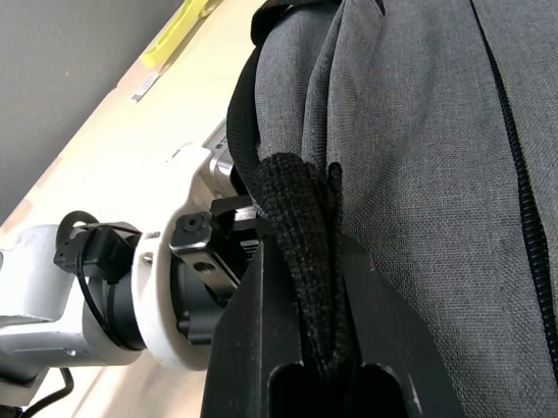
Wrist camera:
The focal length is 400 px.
1. Please verify whether the lens is less than 10 inches from the spot at pixel <499, 126>. Return a boolean.
true
2. whats closer to the camera the spot at pixel <117, 271> or the spot at pixel <263, 117>
Answer in a sentence.
Looking at the spot at pixel <117, 271> and the spot at pixel <263, 117>, the camera sits closer to the spot at pixel <263, 117>.
3. What is the Euclidean distance between the spot at pixel <346, 322> and the spot at pixel <364, 186>? Answer in a sentence.
The estimated distance from the spot at pixel <364, 186> to the spot at pixel <346, 322> is 2.4 inches.
4. Give the depth of the spot at pixel <271, 119> relative to the camera. Answer in a sentence.
The estimated depth of the spot at pixel <271, 119> from the camera is 4.7 inches.
5. Compute the depth difference, the spot at pixel <388, 31> minus the spot at pixel <364, 186>. Answer in a sentence.
The distance from the camera to the spot at pixel <388, 31> minus the distance to the spot at pixel <364, 186> comes out to 1.9 inches.
6. Work out how far the spot at pixel <346, 322> is from the camera's viewpoint. Answer in a sentence.
The picture puts the spot at pixel <346, 322> at a depth of 2.5 inches.
7. Say how far the spot at pixel <499, 126> is from the spot at pixel <388, 31>. Answer in a sentence.
The spot at pixel <499, 126> and the spot at pixel <388, 31> sit about 2.6 inches from each other.
8. Work out how far the spot at pixel <263, 117> is from the spot at pixel <117, 271>. Answer in a sentence.
The vector from the spot at pixel <263, 117> to the spot at pixel <117, 271> has a length of 3.5 inches.
